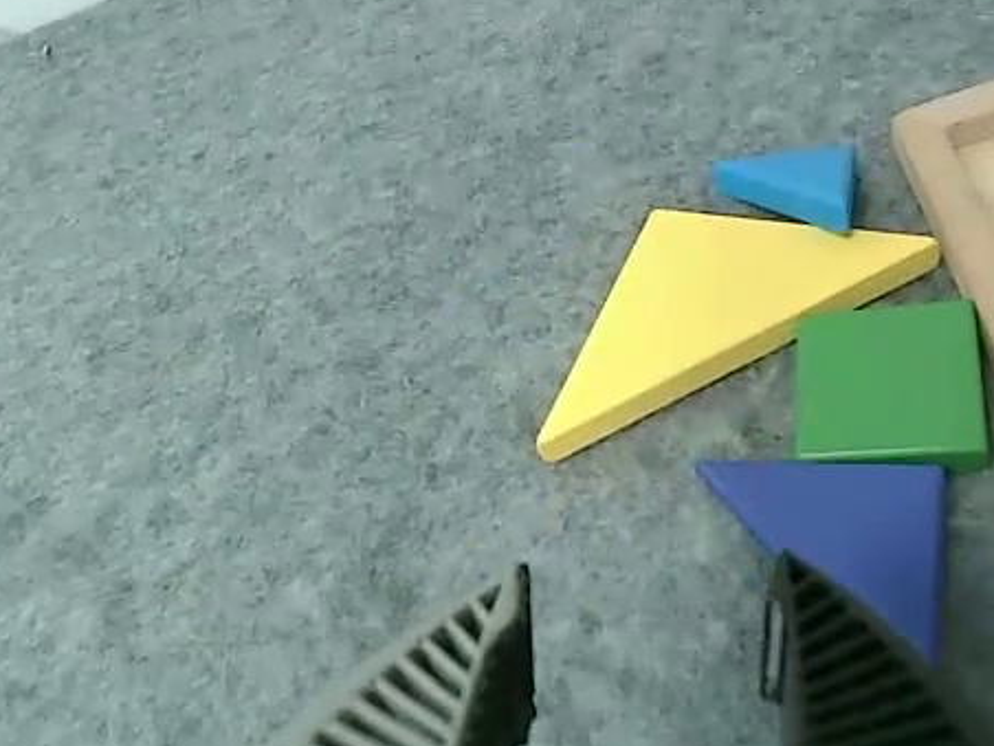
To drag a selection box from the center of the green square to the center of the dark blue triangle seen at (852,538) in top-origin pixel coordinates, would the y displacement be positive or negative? Positive
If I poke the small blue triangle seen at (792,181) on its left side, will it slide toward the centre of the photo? No
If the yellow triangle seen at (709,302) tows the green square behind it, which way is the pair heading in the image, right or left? Left
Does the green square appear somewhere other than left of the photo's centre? Yes
